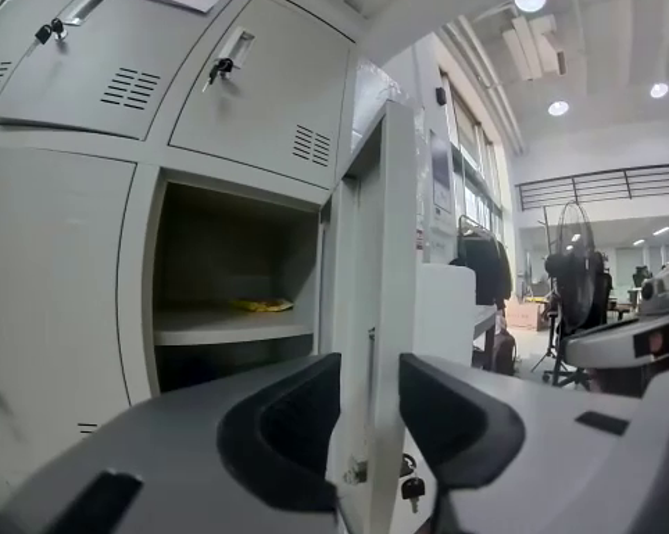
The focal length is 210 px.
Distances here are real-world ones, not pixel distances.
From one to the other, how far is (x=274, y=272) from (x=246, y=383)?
58.2 cm

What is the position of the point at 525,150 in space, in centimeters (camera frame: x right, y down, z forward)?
(492.0, -308.1, 365.1)

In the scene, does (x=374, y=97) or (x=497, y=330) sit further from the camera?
(x=497, y=330)

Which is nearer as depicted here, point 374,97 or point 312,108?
point 312,108

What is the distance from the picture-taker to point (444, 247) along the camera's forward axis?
57.96 inches

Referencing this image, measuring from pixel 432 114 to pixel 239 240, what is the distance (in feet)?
6.239

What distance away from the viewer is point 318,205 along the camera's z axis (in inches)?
13.48

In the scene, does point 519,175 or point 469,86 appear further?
point 519,175

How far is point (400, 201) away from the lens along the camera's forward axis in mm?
106

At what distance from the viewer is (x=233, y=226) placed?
1.844 ft

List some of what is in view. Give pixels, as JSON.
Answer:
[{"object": "key", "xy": [411, 491]}]

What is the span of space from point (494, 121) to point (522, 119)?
4.331 feet

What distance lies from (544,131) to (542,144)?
40.1 cm

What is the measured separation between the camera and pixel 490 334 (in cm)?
111.8

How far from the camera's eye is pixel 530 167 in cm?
360.1

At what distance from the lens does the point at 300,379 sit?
0.252ft

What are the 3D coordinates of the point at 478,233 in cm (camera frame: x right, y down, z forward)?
(127.4, -29.2, 158.6)

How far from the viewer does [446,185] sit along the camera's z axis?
1.503 metres
